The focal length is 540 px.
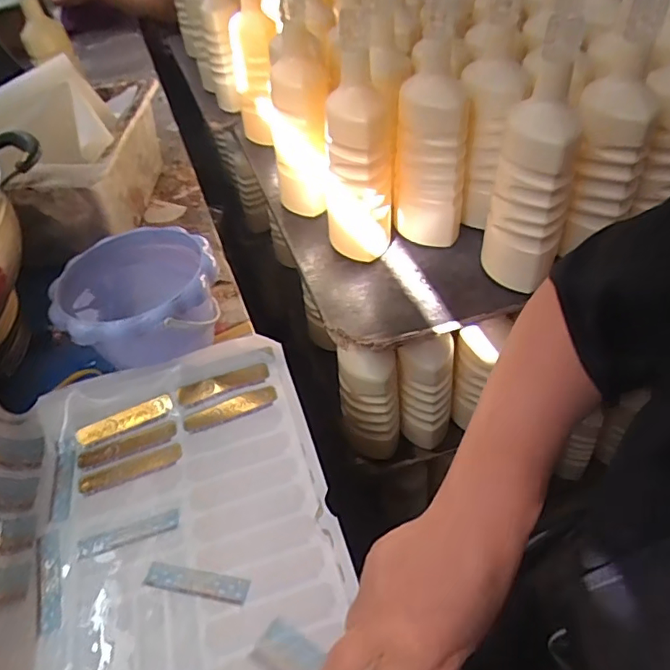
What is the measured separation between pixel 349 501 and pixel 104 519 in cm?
50.3

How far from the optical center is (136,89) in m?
0.798

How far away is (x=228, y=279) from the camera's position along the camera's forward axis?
674 mm

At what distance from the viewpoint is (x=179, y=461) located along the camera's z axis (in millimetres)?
495

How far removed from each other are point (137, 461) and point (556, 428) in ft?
1.204

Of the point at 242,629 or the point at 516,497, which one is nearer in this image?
the point at 516,497

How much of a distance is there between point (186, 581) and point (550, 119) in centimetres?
48.7

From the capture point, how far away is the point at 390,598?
32.5 centimetres

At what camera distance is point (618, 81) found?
50.2 centimetres

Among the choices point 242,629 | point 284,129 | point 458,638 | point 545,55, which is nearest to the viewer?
point 458,638

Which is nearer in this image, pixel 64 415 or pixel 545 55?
pixel 545 55

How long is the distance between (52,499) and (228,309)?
0.269 metres

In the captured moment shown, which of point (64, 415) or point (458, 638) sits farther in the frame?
point (64, 415)

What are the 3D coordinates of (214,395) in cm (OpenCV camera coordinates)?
(-12.1, 6.0, 53.6)

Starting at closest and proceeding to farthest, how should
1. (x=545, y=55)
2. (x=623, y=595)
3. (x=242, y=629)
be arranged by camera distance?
(x=623, y=595), (x=242, y=629), (x=545, y=55)

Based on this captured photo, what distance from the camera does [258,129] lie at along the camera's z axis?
2.945ft

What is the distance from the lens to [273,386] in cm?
53.5

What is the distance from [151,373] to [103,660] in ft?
0.803

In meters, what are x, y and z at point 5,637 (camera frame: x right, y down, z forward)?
(-0.247, 0.227, 0.402)

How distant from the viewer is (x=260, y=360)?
0.554m

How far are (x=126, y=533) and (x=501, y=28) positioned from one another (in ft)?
2.043

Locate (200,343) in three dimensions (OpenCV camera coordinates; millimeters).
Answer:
(-147, 9, 584)

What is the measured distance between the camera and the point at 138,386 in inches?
20.80
